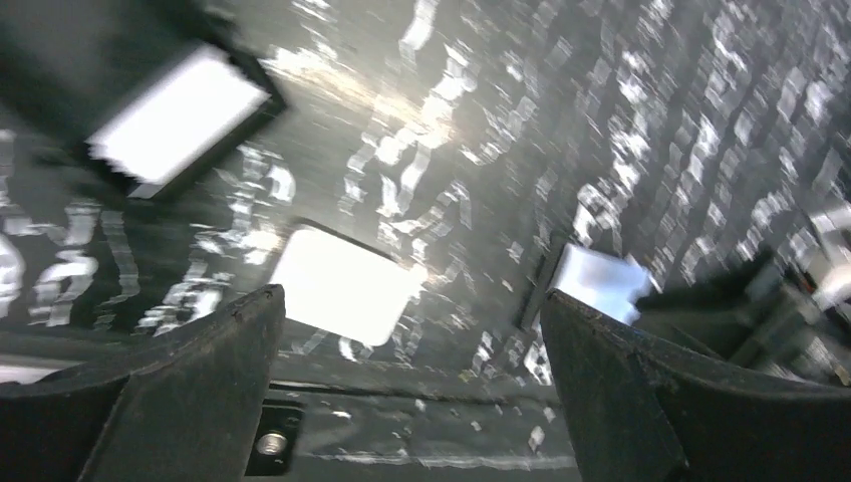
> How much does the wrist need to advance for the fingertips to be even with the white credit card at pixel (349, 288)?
113mm
